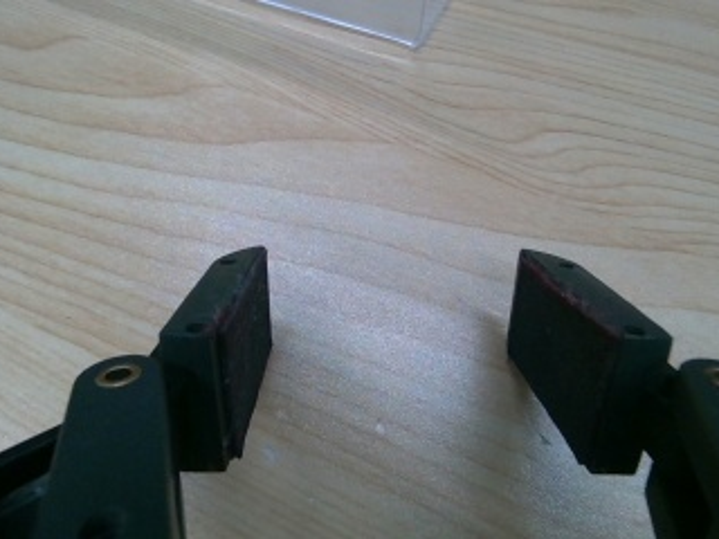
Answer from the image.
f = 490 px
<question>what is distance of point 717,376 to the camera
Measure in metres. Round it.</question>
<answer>0.07 metres</answer>
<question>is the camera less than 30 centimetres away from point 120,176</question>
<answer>yes</answer>
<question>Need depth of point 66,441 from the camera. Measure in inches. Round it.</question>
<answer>2 inches</answer>
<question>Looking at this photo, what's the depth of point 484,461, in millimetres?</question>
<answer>99 millimetres</answer>
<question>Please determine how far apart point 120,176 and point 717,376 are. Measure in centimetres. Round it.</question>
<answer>14 centimetres</answer>
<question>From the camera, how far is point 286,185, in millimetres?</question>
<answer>131 millimetres</answer>
